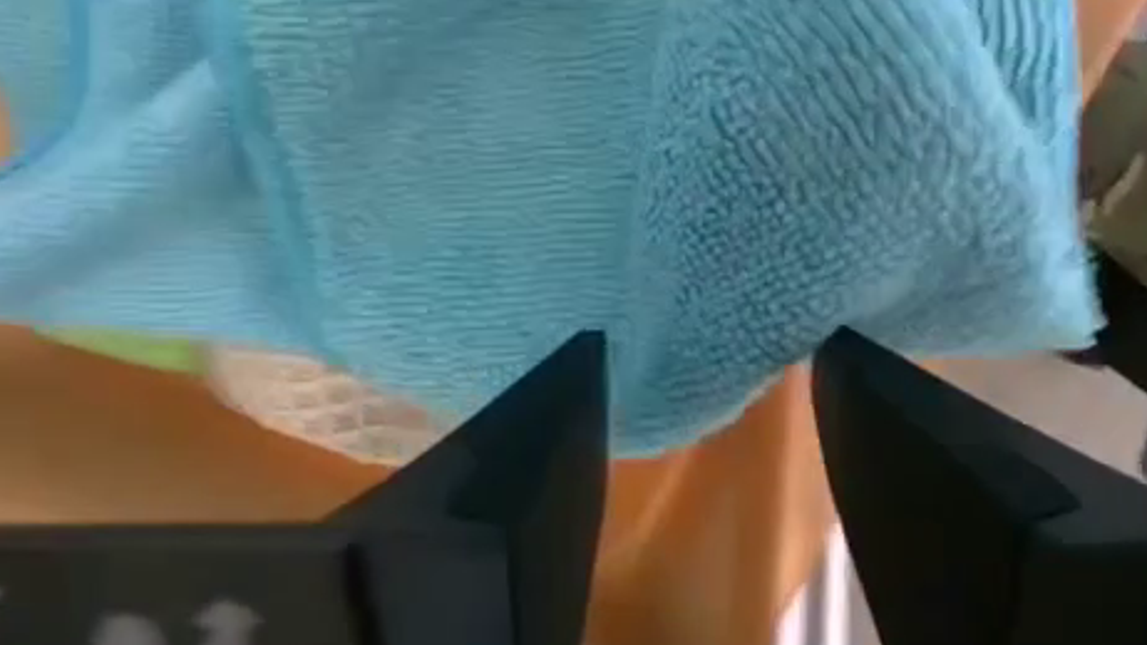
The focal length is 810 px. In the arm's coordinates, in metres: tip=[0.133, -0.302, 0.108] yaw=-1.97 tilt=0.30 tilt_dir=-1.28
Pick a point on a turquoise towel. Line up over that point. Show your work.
Turquoise towel: pixel (502, 58)
Going straight down, the gripper lands at: (707, 364)
Offset right in the image ≈ -0.026 m
Offset up in the image ≈ 0.041 m
Image right, in the arm's axes = (cos(yaw), sin(yaw)) = (cos(-1.97), sin(-1.97)) = (-0.389, -0.921)
Image up, in the arm's axes = (-sin(yaw), cos(yaw)) = (0.921, -0.389)
Move = offset right × image right + offset up × image up = -0.026 × (-0.389, -0.921) + 0.041 × (0.921, -0.389) = (0.048, 0.008) m
Goal = tip + move = (0.133, -0.302) + (0.048, 0.008) = (0.181, -0.294) m
Distance to move = √(0.048² + 0.008²) = 0.049 m
Already lined up (within 0.02 m)? 0.049 ≥ 0.02, so no
